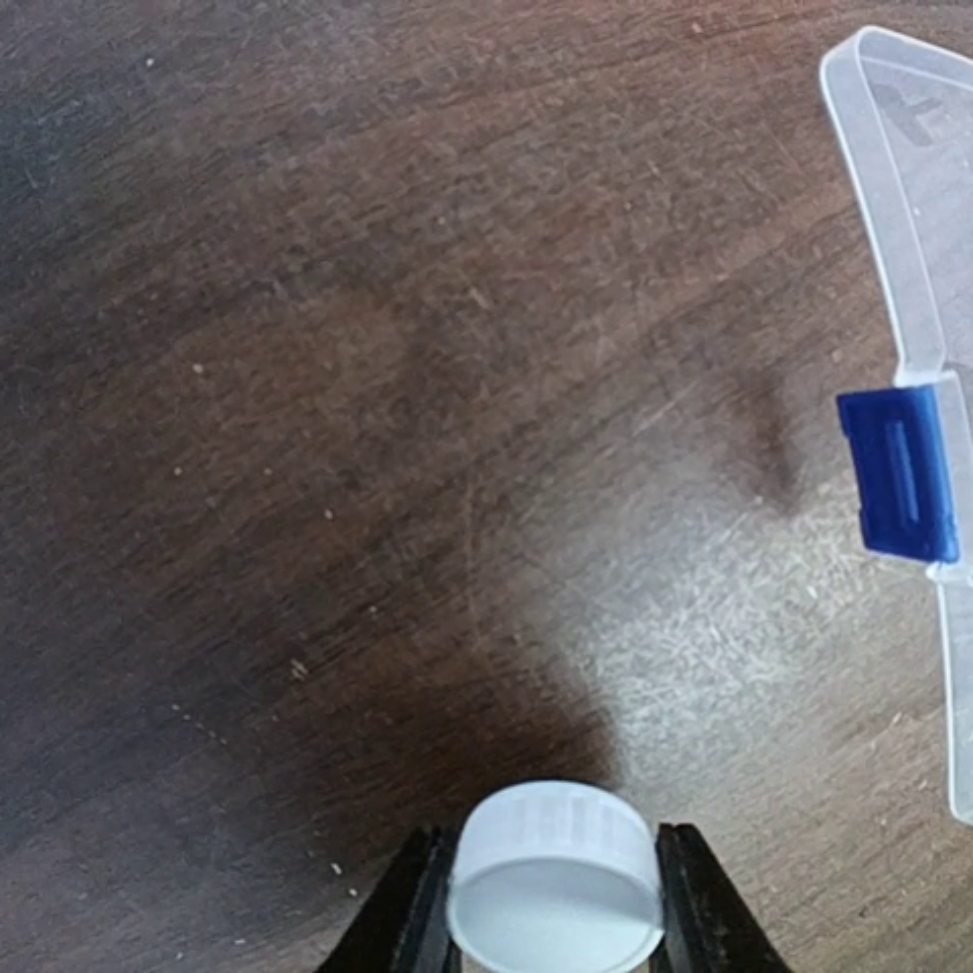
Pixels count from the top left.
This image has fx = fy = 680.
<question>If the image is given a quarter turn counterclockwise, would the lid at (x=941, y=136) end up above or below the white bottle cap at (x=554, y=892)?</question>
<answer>above</answer>
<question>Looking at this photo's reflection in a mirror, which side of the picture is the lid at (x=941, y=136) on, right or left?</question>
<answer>left</answer>
